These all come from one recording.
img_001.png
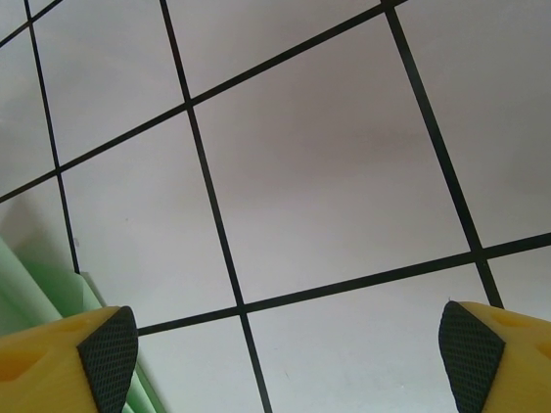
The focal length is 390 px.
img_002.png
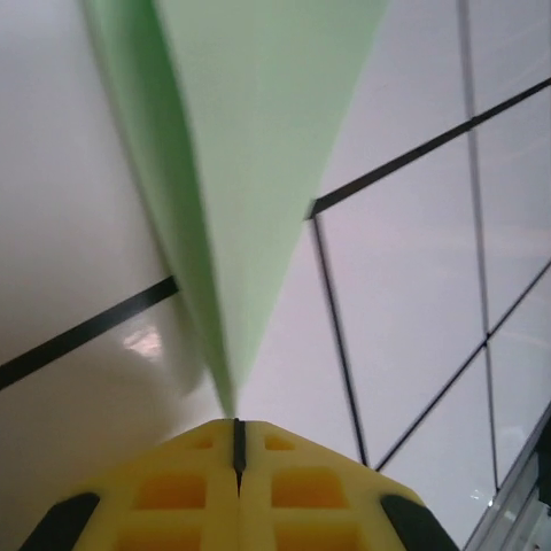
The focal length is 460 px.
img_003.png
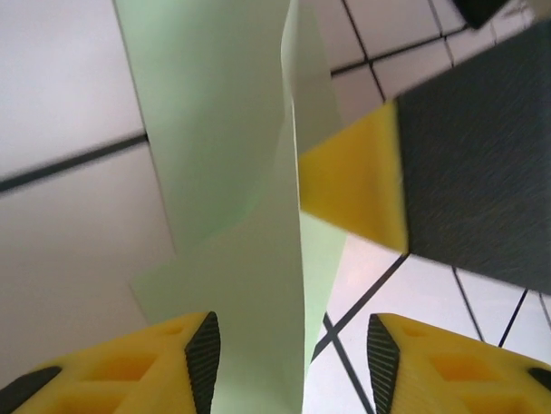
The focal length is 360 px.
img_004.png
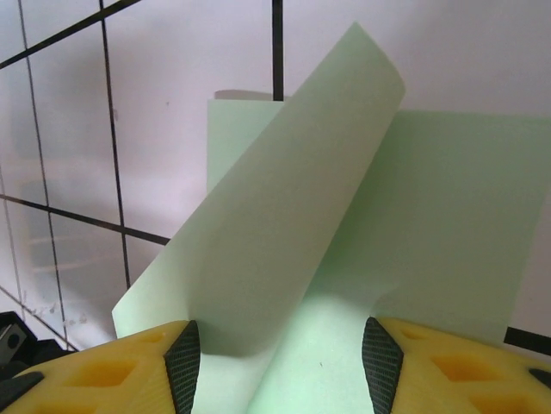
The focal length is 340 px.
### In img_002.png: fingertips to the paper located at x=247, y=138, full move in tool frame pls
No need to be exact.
0 centimeters right / 6 centimeters up / 4 centimeters forward

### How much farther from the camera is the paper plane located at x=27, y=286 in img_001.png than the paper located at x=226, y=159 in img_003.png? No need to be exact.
10 centimeters

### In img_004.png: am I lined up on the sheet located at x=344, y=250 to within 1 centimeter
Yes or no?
no

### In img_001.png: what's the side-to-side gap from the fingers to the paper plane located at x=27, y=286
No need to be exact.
16 centimeters left

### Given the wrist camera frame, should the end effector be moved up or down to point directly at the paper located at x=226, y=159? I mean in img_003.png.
up

